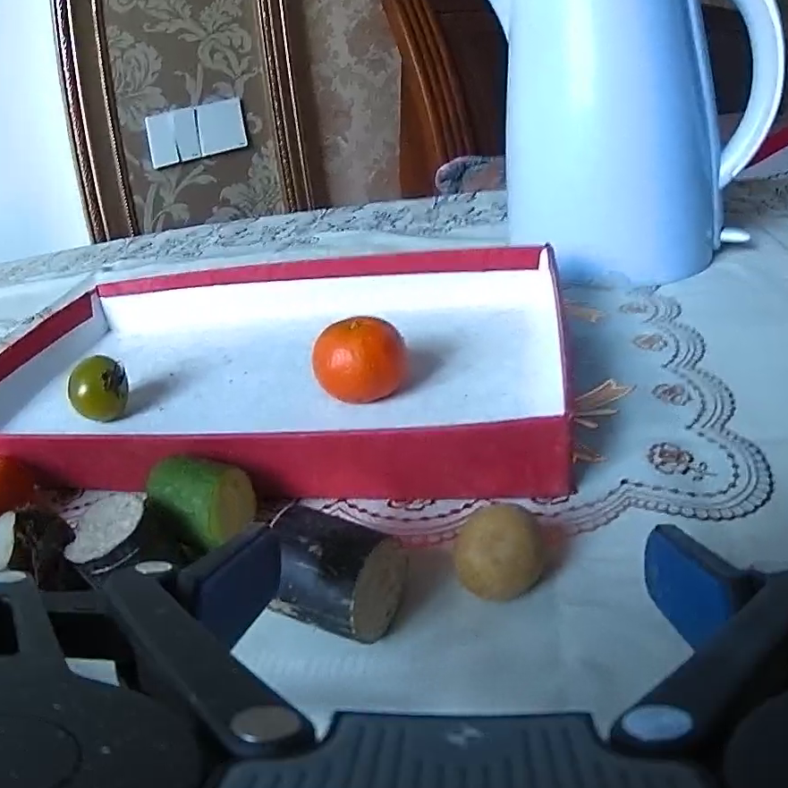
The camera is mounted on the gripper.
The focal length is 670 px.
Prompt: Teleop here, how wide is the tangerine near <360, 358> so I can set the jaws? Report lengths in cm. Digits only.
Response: 4.5

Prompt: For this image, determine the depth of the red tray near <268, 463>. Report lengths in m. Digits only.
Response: 0.237

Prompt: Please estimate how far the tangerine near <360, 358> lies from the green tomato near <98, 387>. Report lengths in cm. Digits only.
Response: 13.9

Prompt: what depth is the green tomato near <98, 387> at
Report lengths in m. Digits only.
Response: 0.302

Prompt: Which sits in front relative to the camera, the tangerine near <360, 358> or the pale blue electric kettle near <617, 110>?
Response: tangerine

